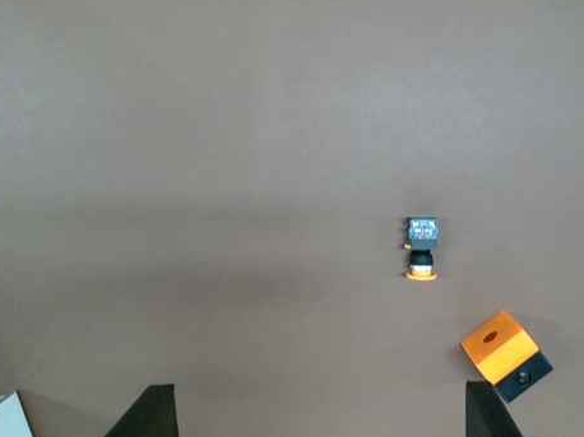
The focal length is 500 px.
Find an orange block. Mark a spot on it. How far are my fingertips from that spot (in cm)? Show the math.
Where the fingertips would meet: at (321, 391), depth ≈ 16.4 cm
Orange block: at (499, 344), depth ≈ 58.9 cm
Ahead = object depth − fingertip depth = 58.9 − 16.4 = 42.5 cm
Right of the fingertips ≈ 18.5 cm
Down from the fingertips ≈ 9.9 cm
Straight-line distance = √(ahead² + right² + down²) = √(42.5² + 18.5² + 9.9²) = 47.4 cm
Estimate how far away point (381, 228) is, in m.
0.63
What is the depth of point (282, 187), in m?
0.62
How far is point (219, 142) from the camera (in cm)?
60.8
